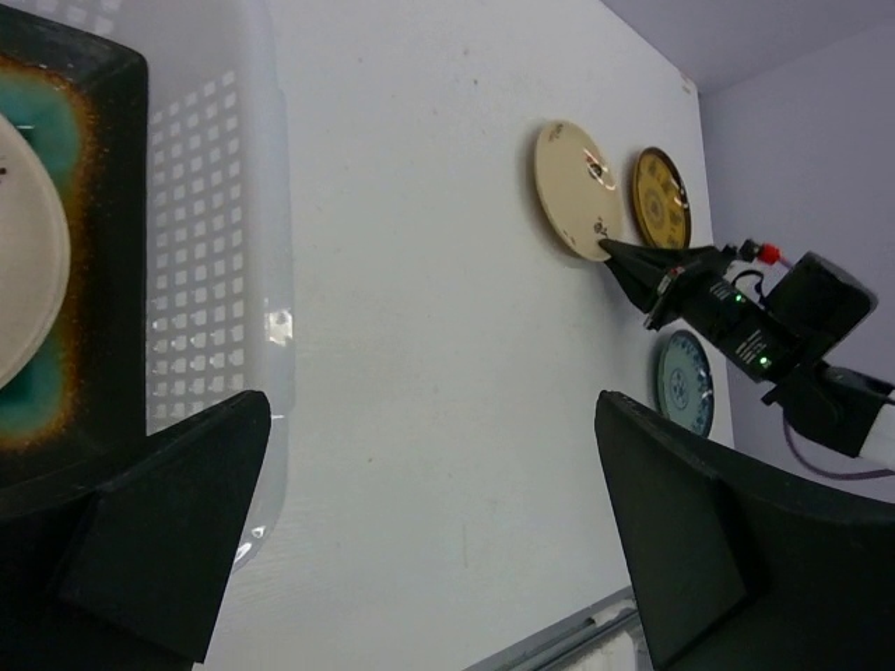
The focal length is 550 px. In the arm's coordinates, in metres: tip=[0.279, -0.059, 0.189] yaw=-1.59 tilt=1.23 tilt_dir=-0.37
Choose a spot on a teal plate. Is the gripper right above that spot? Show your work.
Teal plate: pixel (35, 91)
Going straight down, the gripper lands at: (276, 419)
Error right in the picture ≈ -0.089 m
Error up in the picture ≈ 0.135 m
Picture right, in the arm's axes = (cos(yaw), sin(yaw)) = (cos(-1.59), sin(-1.59)) = (-0.019, -1.000)
Picture up, in the arm's axes = (-sin(yaw), cos(yaw)) = (1.000, -0.019)
Move = error right · picture right + error up · picture up = -0.089 · (-0.019, -1.000) + 0.135 · (1.000, -0.019) = (0.137, 0.086) m
New position = tip + move = (0.279, -0.059) + (0.137, 0.086) = (0.416, 0.027) m
Length of the move = √(0.137² + 0.086²) = 0.162 m
Lined up (within 0.02 m)? 0.162 ≥ 0.02, so no
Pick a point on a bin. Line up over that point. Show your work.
Bin: pixel (210, 252)
Going straight down, the gripper lands at: (276, 419)
Error right in the picture ≈ -0.023 m
Error up in the picture ≈ 0.072 m
Picture right, in the arm's axes = (cos(yaw), sin(yaw)) = (cos(-1.59), sin(-1.59)) = (-0.019, -1.000)
Picture up, in the arm's axes = (-sin(yaw), cos(yaw)) = (1.000, -0.019)
Move = error right · picture right + error up · picture up = -0.023 · (-0.019, -1.000) + 0.072 · (1.000, -0.019) = (0.072, 0.022) m
New position = tip + move = (0.279, -0.059) + (0.072, 0.022) = (0.351, -0.037) m
Length of the move = √(0.072² + 0.022²) = 0.075 m
Already lined up (within 0.02 m)? 0.075 ≥ 0.02, so no
